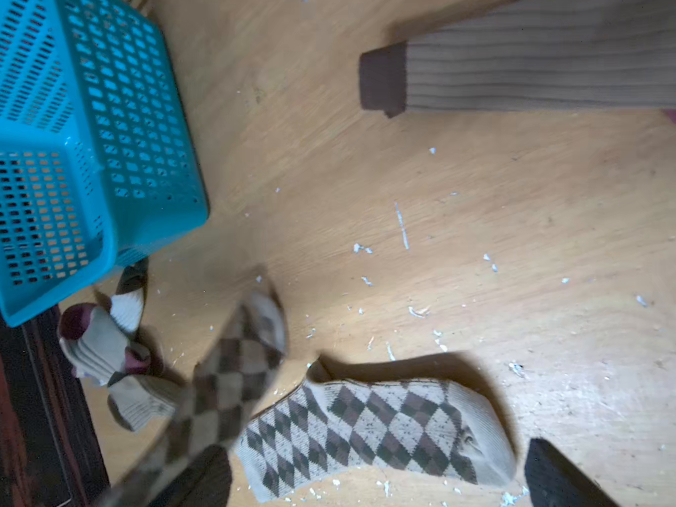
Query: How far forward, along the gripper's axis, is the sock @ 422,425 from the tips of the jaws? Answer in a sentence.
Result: Measured along the approach axis, the fingertips are short of the sock @ 422,425 by 11.2 cm.
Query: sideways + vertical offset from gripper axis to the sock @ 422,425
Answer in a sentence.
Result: The in-plane displacement from the gripper axis to the sock @ 422,425 amounts to 3.9 cm right and 11.8 cm down.
